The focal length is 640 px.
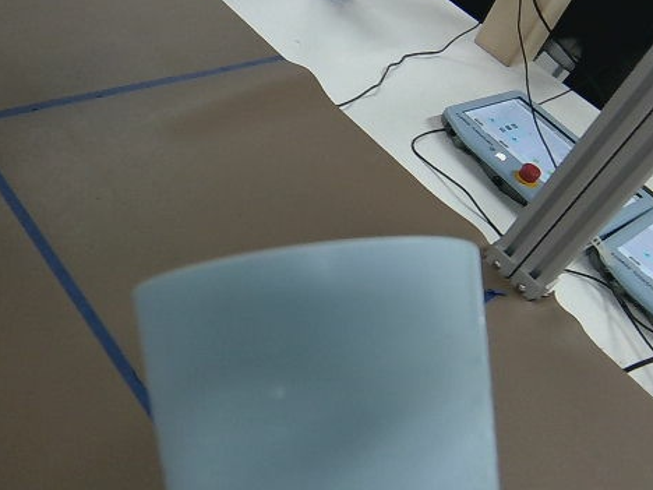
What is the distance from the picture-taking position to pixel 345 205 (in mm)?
661

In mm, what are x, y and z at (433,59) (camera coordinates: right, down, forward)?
(194, -339, 1183)

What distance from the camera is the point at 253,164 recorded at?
0.66m

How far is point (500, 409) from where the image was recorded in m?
0.55

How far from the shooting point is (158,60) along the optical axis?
2.382 feet

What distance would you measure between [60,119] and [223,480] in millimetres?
595

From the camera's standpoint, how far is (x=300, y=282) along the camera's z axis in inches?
3.30

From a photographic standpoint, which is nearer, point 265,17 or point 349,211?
point 349,211

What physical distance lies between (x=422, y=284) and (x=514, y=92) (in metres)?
1.12

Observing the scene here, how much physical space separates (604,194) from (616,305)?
35.5 centimetres

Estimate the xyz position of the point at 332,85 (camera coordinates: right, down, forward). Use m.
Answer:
(0.010, -0.251, 1.013)

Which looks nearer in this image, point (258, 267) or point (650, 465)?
point (258, 267)

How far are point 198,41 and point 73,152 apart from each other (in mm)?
268

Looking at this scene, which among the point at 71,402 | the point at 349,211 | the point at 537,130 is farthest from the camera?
the point at 537,130

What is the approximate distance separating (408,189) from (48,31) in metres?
0.44

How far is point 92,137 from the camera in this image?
0.61m

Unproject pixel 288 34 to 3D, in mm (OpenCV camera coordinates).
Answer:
(-65, -355, 1076)

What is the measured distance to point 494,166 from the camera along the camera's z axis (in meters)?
0.95

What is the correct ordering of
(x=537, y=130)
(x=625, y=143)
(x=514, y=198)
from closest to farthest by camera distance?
(x=625, y=143) < (x=514, y=198) < (x=537, y=130)

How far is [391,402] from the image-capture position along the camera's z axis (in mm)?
85

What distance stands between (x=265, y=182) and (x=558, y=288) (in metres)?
0.43

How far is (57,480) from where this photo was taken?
394 mm

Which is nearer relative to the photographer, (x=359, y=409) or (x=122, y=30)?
(x=359, y=409)
